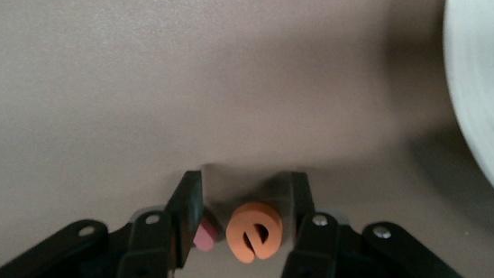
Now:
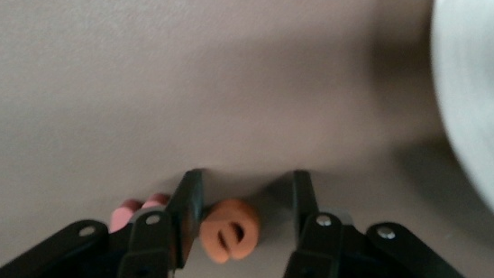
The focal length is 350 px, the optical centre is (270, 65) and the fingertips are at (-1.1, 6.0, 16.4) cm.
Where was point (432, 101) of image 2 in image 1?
[445, 96]
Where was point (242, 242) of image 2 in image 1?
[267, 242]
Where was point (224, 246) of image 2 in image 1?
[250, 247]
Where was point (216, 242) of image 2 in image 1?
[242, 242]
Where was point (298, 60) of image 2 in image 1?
[311, 56]
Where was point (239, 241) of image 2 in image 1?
[263, 241]
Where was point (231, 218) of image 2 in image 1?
[255, 219]
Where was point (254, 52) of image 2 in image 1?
[265, 49]
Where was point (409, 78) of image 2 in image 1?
[423, 73]
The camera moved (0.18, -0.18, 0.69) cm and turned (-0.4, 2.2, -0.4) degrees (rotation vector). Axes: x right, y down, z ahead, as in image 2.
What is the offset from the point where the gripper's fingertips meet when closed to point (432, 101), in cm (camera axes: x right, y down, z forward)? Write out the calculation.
Match in image 1: (445, 96)
Lens distortion: small
With the camera's turn undone = (445, 96) rotated by (0.4, -2.2, 0.4) degrees = (428, 94)
Disparity in y = 94 − 101 = -7 px, too small to triangulate
Estimated depth ≈ 14.7 cm
Right of the camera = (x − centre x) × depth ÷ focal length = (432 − 270) × 14.7 ÷ 350 = 6.8 cm
Down from the camera = (y − centre y) × depth ÷ focal length = (101 − 65) × 14.7 ÷ 350 = 1.5 cm
Offset = (right, down, depth) − fingertips = (6.8, 1.5, 14.7) − (-1.1, 6.0, 16.4) = (7.9, -4.5, -1.7) cm
If I closed now, would that point be between the fingertips? no
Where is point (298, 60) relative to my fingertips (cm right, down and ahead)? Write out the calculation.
Match in image 1: (311, 56)
Lens distortion: small
With the camera's turn undone = (311, 56) rotated by (0.4, -2.2, 0.4) degrees = (298, 54)
Disparity in y = 54 − 60 = -6 px, too small to triangulate
Estimated depth ≈ 14.9 cm
Right of the camera = (x − centre x) × depth ÷ focal length = (298 − 270) × 14.9 ÷ 350 = 1.2 cm
Down from the camera = (y − centre y) × depth ÷ focal length = (60 − 65) × 14.9 ÷ 350 = -0.2 cm
Offset = (right, down, depth) − fingertips = (1.2, -0.2, 14.9) − (-1.1, 6.0, 16.4) = (2.3, -6.2, -1.5) cm
If I closed now, would that point be between the fingertips? no
